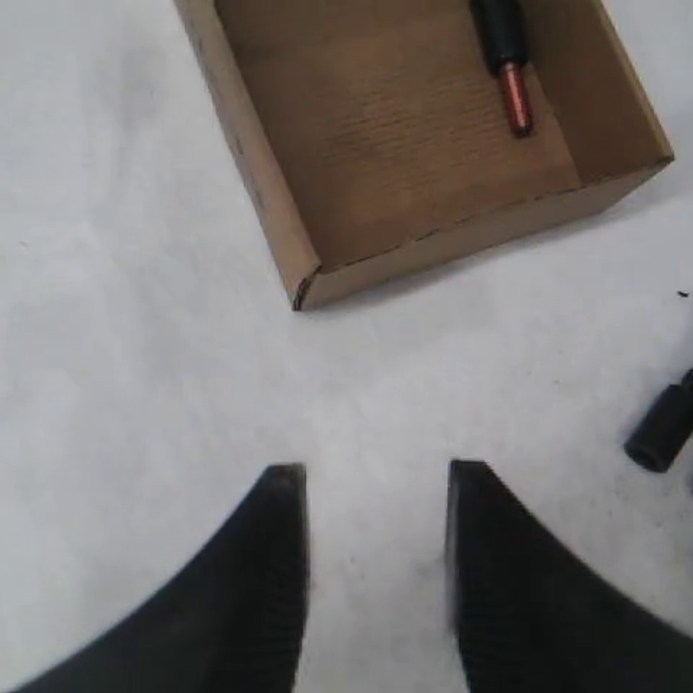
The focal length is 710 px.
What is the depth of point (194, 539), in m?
0.249
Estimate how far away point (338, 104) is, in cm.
29.7
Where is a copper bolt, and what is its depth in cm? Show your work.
Location: (511, 75)
Edge pixels: (507, 62), (525, 135)
Size in the image = sqrt((525 - 507)**2 + (135 - 62)**2) = 75 px
Real size ~ 3.1 cm
Distance from the camera = focal length * real size / size in the image = 710 * 3.1 / 75 = 29.3 cm
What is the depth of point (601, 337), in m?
0.299
